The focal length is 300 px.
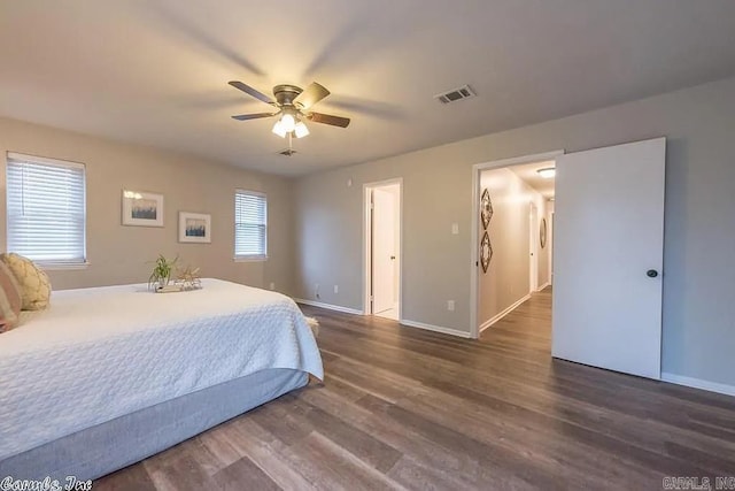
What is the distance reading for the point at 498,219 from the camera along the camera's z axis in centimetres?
465

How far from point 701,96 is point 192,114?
438 cm

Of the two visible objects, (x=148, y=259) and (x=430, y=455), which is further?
(x=148, y=259)

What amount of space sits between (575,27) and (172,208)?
15.4 ft

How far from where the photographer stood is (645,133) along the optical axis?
2586mm

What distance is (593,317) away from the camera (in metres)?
2.80

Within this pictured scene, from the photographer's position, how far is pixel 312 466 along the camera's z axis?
155 centimetres

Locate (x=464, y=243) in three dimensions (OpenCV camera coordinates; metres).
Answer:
(1.19, -0.03, 3.68)

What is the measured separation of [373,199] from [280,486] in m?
3.85

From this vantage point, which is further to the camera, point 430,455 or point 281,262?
point 281,262

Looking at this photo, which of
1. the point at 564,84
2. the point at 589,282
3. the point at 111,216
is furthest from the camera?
the point at 111,216

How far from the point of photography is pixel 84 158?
3469 mm

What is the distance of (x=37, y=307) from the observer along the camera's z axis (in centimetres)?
182

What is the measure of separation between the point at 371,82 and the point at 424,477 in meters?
2.56

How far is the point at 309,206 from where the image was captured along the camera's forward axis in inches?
216

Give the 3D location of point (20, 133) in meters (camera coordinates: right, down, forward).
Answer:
(-3.60, -1.15, 3.10)

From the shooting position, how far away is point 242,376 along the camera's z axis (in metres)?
1.99

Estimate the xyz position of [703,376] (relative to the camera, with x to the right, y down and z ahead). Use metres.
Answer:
(2.67, 1.04, 2.38)

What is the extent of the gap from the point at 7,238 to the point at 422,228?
14.9 ft

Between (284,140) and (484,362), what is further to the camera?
(284,140)

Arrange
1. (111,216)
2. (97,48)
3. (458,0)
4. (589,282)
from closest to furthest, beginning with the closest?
(458,0), (97,48), (589,282), (111,216)

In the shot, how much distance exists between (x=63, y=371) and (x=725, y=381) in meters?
4.25

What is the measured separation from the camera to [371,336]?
3672 millimetres
